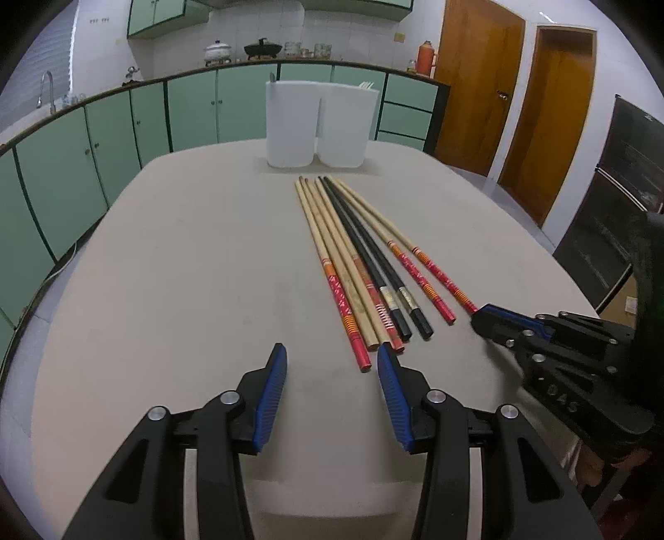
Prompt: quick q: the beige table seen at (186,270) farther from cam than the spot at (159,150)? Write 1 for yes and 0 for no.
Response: 0

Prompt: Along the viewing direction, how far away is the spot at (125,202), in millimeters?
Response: 240

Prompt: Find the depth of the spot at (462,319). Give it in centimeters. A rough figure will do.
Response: 17

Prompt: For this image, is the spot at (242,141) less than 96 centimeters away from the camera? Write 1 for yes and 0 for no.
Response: 1

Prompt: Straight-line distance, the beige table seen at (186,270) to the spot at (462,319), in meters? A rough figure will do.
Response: 0.21

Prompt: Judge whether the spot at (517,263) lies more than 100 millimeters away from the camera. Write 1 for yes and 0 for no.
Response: 1

